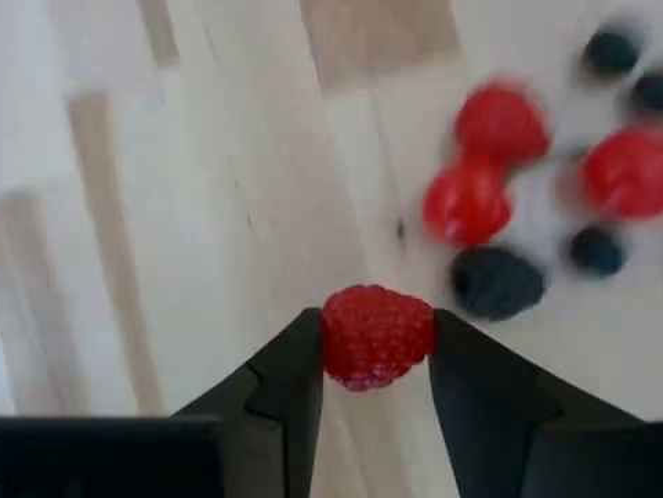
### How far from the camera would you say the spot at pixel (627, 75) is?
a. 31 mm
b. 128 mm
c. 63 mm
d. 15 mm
b

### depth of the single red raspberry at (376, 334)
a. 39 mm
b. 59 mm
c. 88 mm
c

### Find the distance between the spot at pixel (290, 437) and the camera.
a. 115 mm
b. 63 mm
b

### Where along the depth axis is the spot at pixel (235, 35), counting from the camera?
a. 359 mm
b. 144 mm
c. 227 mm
b

